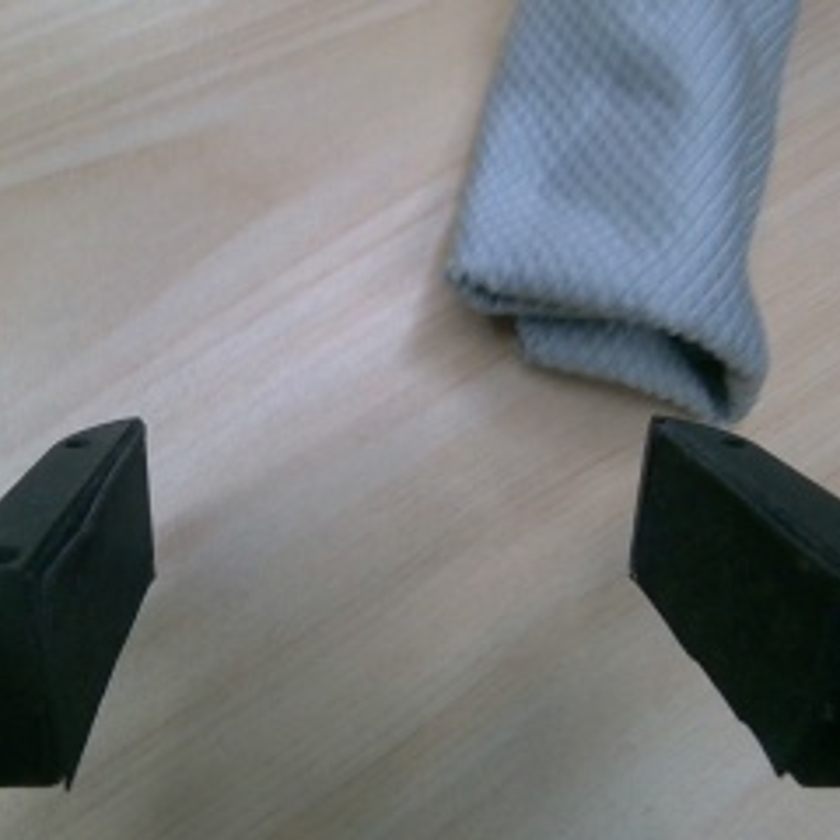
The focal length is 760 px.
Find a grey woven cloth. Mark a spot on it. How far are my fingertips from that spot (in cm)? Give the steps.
Where the fingertips would meet: pixel (383, 470), depth ≈ 11.4 cm
Grey woven cloth: pixel (631, 113), depth ≈ 13.8 cm
Ahead = object depth - fingertip depth = 13.8 - 11.4 = 2.4 cm
Right of the fingertips ≈ 4.8 cm
Down from the fingertips ≈ -6.4 cm
Straight-line distance = √(ahead² + right² + down²) = √(2.4² + 4.8² + (-6.4)²) = 8.4 cm
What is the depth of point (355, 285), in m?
0.14
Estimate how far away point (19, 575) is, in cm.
6.5
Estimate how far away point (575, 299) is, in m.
0.13
